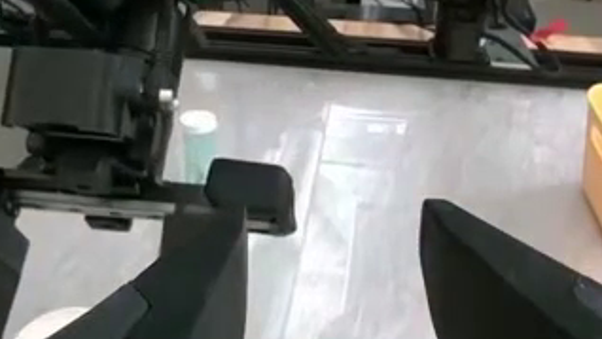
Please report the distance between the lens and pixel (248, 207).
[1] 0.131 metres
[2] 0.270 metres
2
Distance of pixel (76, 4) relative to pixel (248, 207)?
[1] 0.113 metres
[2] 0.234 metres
1
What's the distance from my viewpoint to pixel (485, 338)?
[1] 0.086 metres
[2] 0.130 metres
1
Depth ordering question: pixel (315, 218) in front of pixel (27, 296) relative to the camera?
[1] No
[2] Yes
1
